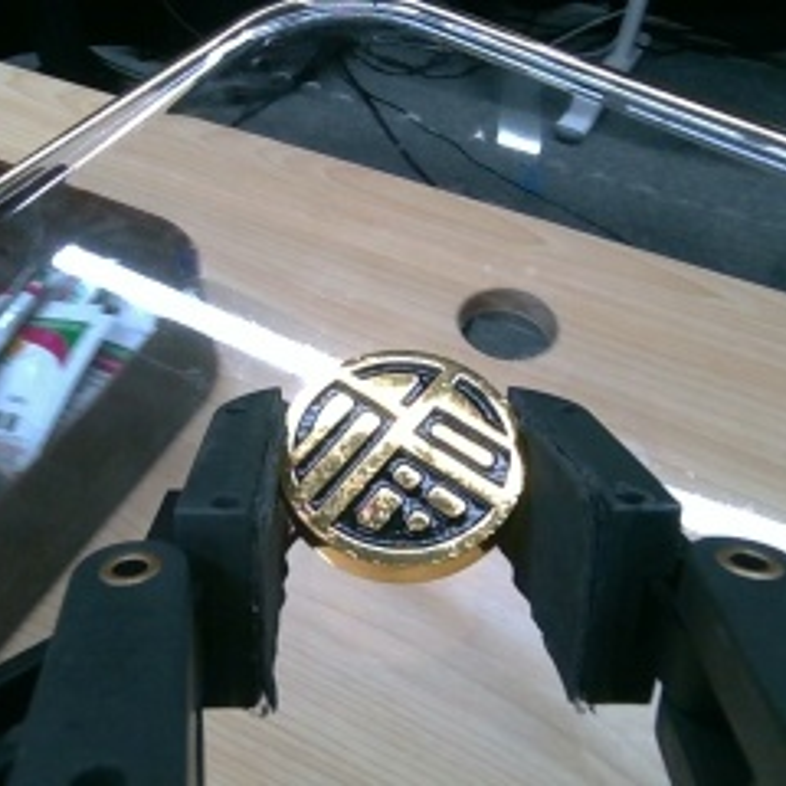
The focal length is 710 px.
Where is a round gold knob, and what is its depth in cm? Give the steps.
Pixel: (404, 460)
Opposite edges: (402, 352), (402, 581)
Apparent size = 581 − 352 = 229 px
True size ≈ 3.1 cm
Distance = focal length × true size ÷ apparent size = 710 × 3.1 ÷ 229 = 9.6 cm
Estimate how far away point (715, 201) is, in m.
1.425
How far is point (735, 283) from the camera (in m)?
0.372
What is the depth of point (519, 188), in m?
1.467
